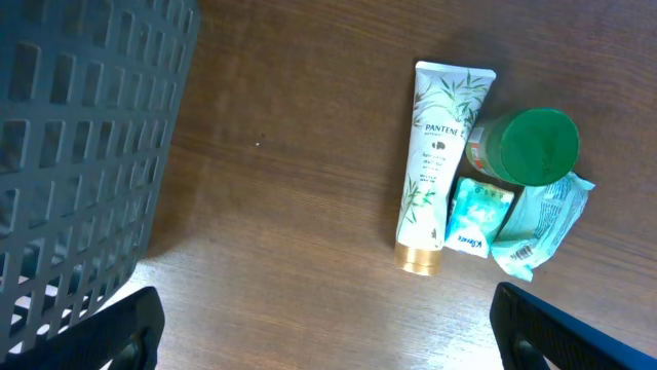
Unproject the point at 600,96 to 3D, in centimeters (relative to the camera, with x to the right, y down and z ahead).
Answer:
(28.1, -9.3, 34.3)

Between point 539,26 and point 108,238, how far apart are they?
45.8 centimetres

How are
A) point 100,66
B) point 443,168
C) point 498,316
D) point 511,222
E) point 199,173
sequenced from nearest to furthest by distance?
1. point 498,316
2. point 100,66
3. point 443,168
4. point 511,222
5. point 199,173

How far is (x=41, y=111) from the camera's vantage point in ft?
0.553

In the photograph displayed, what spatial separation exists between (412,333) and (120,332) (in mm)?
377

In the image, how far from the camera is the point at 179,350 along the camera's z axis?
41.0 cm

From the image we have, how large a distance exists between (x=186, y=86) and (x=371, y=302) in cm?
32.0

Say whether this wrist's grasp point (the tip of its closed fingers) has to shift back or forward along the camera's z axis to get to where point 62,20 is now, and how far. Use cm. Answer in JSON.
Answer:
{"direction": "forward", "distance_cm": 6.8}

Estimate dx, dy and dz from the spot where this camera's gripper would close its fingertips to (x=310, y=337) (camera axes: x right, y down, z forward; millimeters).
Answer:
(-22, 149, 305)

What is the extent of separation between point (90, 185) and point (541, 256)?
1.317ft

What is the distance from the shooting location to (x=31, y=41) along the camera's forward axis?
15.0 cm

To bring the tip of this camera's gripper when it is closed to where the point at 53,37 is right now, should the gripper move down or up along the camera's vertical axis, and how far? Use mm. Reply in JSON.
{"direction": "up", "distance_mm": 106}

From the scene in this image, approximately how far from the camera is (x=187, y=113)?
1.202 feet

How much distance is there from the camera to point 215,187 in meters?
0.378

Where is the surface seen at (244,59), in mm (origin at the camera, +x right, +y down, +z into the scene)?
(-91, -135, 355)

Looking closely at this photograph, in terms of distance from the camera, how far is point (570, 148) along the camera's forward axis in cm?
27.3

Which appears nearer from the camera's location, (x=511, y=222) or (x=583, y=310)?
(x=511, y=222)

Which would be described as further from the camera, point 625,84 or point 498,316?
point 625,84

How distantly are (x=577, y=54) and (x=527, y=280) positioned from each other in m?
0.239

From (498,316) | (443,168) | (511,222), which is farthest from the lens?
(511,222)

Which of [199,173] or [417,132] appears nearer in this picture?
[417,132]

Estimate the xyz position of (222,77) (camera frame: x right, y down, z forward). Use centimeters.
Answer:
(-11.6, -11.7, 35.9)

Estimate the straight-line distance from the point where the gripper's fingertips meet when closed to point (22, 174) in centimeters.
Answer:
17.8

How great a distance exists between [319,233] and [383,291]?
3.96 inches

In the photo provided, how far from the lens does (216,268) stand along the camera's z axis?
1.287ft

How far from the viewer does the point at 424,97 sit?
33.3 centimetres

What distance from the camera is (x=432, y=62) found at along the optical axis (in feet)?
1.136
